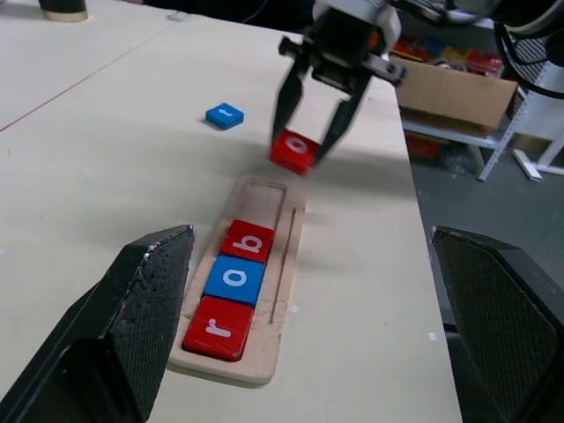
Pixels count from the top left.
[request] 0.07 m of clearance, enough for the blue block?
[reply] Yes.
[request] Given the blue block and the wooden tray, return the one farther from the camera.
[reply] The blue block.
